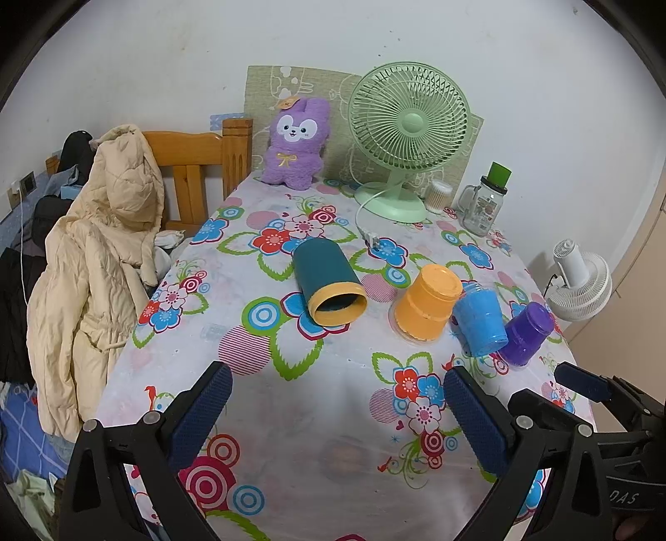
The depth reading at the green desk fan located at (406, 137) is 36 centimeters.
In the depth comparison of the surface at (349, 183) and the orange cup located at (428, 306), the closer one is the orange cup located at (428, 306).
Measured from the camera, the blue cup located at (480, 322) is 27 centimeters away.
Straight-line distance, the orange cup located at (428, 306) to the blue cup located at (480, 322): 8 centimeters.
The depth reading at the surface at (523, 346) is 27 centimeters.
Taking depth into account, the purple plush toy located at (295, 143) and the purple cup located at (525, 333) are 54 centimeters apart.
